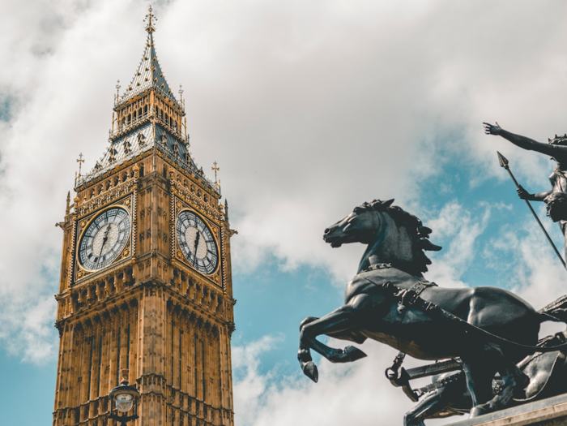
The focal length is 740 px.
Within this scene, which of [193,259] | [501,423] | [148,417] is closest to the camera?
[501,423]

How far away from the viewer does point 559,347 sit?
8789 mm

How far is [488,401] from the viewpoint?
881 centimetres

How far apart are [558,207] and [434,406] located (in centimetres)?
313

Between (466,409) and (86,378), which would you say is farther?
(86,378)

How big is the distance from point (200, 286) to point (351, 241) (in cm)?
4932

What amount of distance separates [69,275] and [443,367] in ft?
174

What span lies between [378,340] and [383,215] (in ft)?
6.16

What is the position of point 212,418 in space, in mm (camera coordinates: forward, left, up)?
(55531, 5319, -15380)

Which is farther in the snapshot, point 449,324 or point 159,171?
point 159,171

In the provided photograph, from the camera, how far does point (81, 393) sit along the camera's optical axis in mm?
54969

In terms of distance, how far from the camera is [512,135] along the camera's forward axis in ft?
33.3

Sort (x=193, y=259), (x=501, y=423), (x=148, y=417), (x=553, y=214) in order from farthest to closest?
1. (x=193, y=259)
2. (x=148, y=417)
3. (x=553, y=214)
4. (x=501, y=423)

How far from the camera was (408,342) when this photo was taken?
9.38 meters

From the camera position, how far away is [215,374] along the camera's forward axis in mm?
58531

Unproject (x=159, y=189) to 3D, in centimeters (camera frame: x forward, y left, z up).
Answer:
(5891, 983, 187)

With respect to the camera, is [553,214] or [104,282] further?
[104,282]

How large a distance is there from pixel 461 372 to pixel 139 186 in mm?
51558

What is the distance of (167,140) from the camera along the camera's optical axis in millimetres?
66312

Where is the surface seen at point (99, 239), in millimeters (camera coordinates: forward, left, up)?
(59312, 14771, -2143)

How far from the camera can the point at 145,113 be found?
68.8 metres

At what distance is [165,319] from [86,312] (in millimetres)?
7306

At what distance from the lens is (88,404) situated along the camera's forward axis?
176 ft
